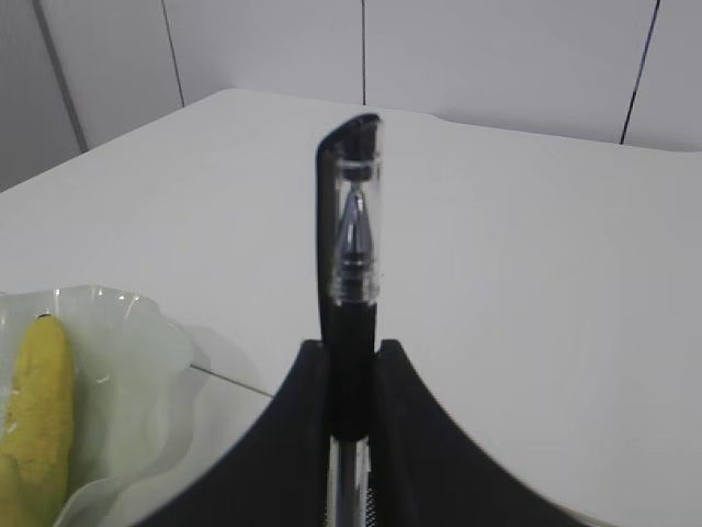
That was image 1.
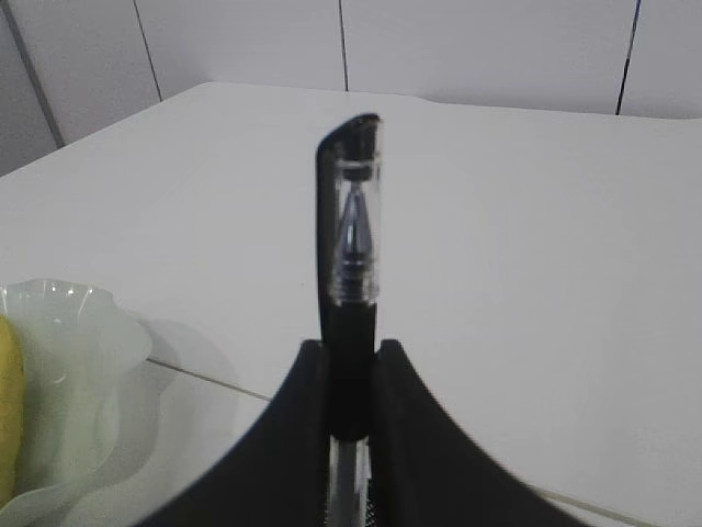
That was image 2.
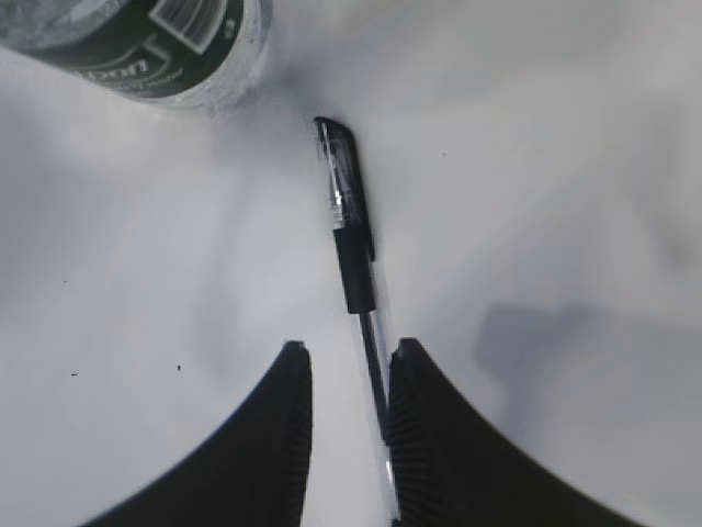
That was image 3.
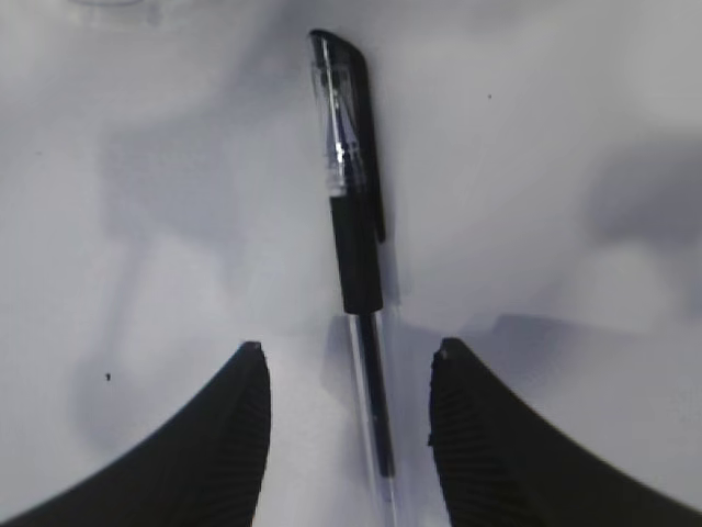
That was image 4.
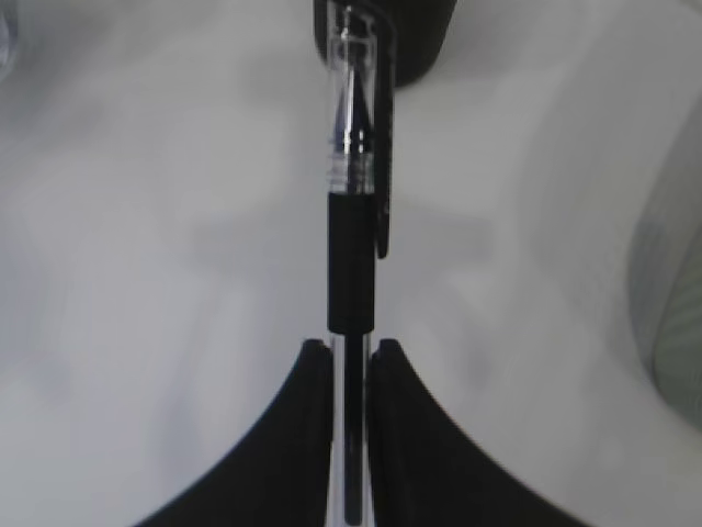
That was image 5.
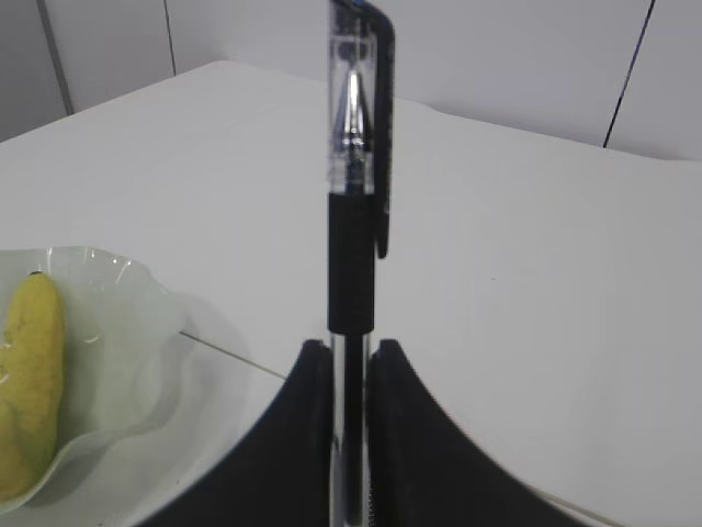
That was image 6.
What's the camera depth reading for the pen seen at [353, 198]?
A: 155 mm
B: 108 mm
B
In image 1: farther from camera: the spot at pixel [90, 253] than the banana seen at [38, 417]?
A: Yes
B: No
A
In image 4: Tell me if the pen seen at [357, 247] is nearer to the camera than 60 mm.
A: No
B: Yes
A
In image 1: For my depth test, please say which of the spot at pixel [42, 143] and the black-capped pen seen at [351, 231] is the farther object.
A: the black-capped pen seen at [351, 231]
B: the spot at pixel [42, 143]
B
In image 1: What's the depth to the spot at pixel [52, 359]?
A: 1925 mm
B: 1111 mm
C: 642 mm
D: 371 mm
D
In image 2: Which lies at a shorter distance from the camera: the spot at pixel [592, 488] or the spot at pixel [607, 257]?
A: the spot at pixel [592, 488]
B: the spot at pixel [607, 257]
A
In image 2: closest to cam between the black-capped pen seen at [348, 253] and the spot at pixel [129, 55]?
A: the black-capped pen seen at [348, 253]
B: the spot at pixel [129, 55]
A
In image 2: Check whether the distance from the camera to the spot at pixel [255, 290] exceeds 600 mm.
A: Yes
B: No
B
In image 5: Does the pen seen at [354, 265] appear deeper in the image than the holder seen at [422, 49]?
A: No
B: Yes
A
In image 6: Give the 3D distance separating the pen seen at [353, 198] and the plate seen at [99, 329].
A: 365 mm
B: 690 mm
A
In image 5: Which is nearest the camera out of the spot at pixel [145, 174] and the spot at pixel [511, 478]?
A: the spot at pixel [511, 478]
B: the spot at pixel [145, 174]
A
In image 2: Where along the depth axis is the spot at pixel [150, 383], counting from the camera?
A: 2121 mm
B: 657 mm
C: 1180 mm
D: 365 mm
D
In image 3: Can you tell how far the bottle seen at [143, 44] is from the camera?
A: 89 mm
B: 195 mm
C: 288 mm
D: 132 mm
D
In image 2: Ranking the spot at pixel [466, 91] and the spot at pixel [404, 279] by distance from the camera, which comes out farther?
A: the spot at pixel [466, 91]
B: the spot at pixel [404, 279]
A
